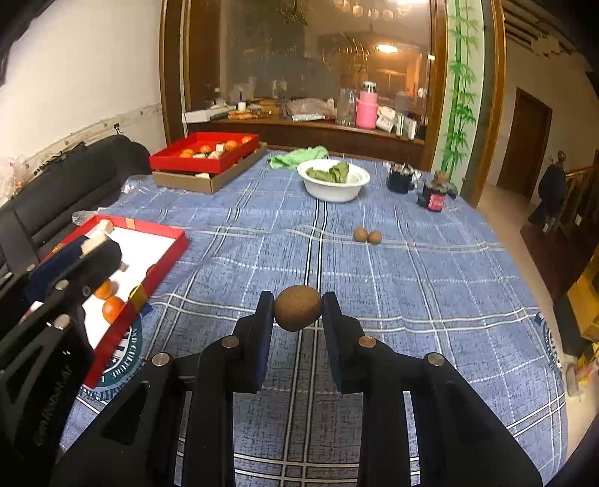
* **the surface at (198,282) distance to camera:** 0.264 metres
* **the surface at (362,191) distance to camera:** 0.501 metres
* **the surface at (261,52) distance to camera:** 0.854 metres
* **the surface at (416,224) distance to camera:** 0.400 metres
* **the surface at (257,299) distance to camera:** 0.257 metres
